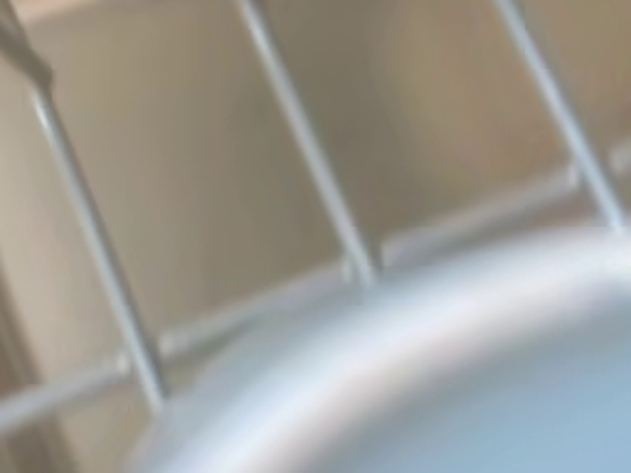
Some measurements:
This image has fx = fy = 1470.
[request] Range to the spot at pixel (72, 442)? Give it in meters.
[reply] 0.428
[request] Roughly how far is the spot at pixel (35, 220) from the spot at pixel (336, 119) in the actual scene? Give it in meters.
[reply] 0.103
[request] What is the distance between the spot at pixel (245, 72) and the spot at pixel (299, 55), measured point to point? Give it in meters.
[reply] 0.021
[request] How far from the camera would you say the spot at pixel (245, 72) is? Give it in meters.
[reply] 0.471
[request] What's the distance to the spot at pixel (35, 220) from the camera position? Give it in meters.
[reply] 0.447
[request] The spot at pixel (501, 1) to the spot at pixel (136, 287), how far? Give it in meters.
[reply] 0.153
[request] What distance is the spot at pixel (501, 1) from the camera at? Give it in meters.
[reply] 0.495
